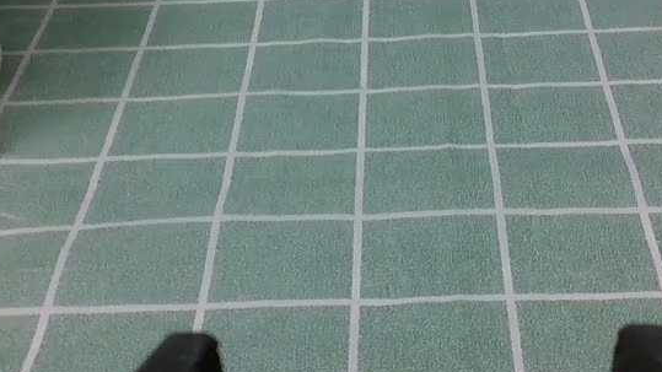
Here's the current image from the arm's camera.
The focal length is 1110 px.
How far from the camera would you say the surface at (654,193) is?
1. 39 centimeters
2. 27 centimeters
-> 1.
What's the depth of the surface at (187,23) in this frame?
1. 98 centimeters
2. 191 centimeters
3. 50 centimeters
4. 26 centimeters
-> 3.
Looking at this photo, is the surface at (249,102) or the surface at (370,350) farther from where the picture was taken?
1. the surface at (249,102)
2. the surface at (370,350)
-> 1.
